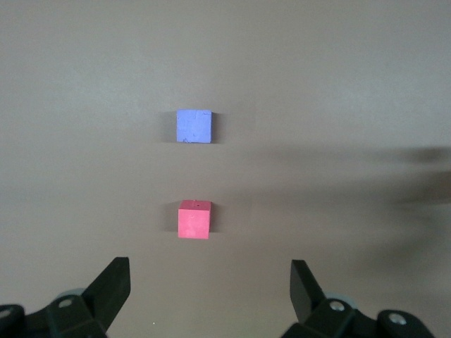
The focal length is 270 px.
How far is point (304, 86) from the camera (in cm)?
54.2
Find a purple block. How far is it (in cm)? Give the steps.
Pixel: (193, 122)
Endpoints: (177, 126), (211, 126)
Span in pixels = 211 - 177 = 34 px
Real span ~ 6.1 cm
Depth = focal length * real span / span in pixels = 270 * 6.1 / 34 = 48.4 cm
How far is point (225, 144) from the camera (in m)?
0.561
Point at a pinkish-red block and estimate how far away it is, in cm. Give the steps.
Pixel: (194, 211)
Endpoints: (193, 238), (195, 200)
Span in pixels = sqrt((195 - 193)**2 + (238 - 200)**2) = 38 px
Real span ~ 7.7 cm
Depth = focal length * real span / span in pixels = 270 * 7.7 / 38 = 54.7 cm
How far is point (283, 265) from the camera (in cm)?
61.4
